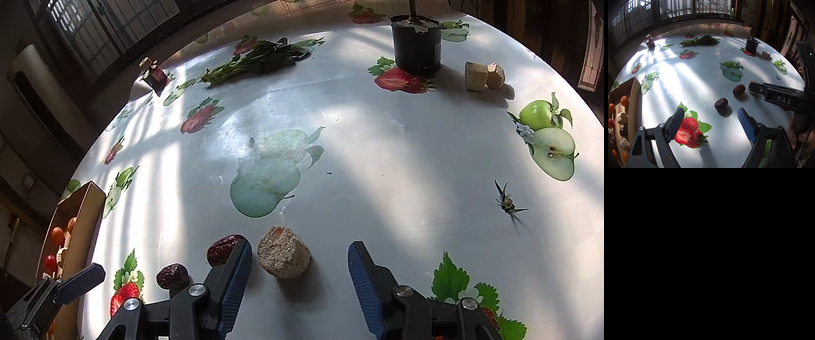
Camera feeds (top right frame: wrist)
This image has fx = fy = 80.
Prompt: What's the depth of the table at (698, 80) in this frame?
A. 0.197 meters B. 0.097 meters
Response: A

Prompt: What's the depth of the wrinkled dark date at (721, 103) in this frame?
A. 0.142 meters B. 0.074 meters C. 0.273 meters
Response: A

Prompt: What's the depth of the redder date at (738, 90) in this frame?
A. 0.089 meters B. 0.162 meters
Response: B

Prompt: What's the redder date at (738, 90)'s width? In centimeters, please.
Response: 2.2 centimeters.

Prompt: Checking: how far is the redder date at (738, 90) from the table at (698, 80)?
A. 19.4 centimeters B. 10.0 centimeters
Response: B

